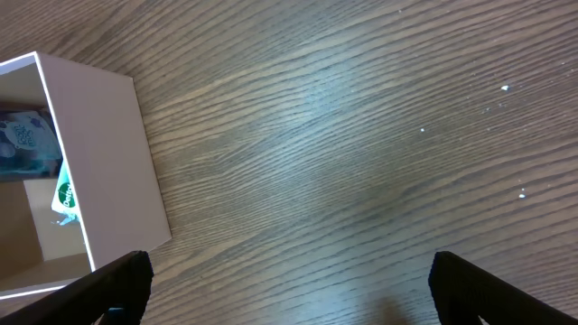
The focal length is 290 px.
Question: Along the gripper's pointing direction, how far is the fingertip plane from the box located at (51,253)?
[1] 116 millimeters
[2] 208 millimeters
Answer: 2

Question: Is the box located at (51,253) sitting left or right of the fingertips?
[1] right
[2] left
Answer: 2

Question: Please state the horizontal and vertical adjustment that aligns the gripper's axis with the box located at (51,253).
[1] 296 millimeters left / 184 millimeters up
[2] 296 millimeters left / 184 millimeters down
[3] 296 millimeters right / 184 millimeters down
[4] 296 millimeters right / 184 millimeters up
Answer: 2

